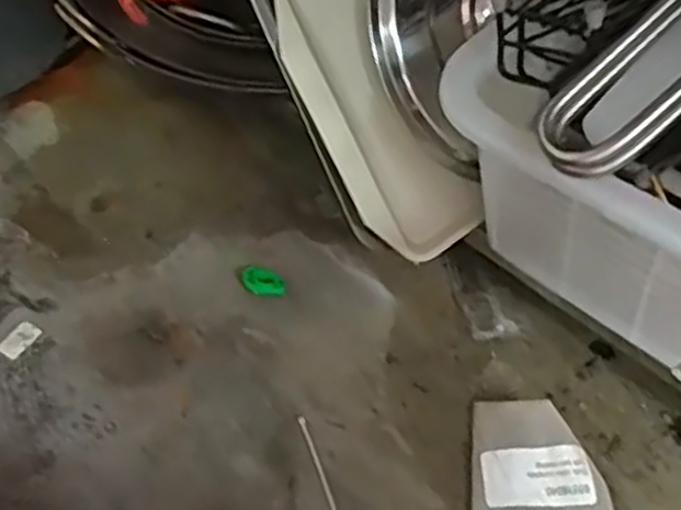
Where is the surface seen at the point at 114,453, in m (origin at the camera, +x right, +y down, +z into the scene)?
(-0.199, 0.174, 0.653)

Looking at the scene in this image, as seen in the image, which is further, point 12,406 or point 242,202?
point 242,202

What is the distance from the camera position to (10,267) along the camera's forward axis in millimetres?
778

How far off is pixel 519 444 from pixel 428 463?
0.259 ft

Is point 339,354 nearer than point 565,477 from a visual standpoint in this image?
No

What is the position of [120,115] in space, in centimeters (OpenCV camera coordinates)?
(-26.8, -16.7, 91.4)

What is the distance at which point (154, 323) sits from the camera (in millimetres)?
739

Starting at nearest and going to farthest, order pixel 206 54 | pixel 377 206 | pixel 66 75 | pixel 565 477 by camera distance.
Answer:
pixel 565 477, pixel 377 206, pixel 206 54, pixel 66 75

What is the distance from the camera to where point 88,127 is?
0.899 metres

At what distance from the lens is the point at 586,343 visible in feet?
2.512

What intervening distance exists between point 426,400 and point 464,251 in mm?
171

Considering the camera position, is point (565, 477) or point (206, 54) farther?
point (206, 54)

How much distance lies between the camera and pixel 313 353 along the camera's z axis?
73.8 centimetres

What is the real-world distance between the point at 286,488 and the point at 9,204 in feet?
1.472

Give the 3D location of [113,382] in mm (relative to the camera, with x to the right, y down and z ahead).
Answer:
(-215, 120, 703)

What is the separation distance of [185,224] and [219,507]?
1.068 feet

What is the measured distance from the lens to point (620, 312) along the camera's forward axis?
65.1 cm

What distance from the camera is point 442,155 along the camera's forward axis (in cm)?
74.9

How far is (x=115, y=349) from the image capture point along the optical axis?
0.724m

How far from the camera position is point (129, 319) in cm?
74.4

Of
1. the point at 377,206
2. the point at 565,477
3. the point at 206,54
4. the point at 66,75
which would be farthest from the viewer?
the point at 66,75

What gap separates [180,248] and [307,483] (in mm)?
290

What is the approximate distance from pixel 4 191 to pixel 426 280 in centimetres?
47.6
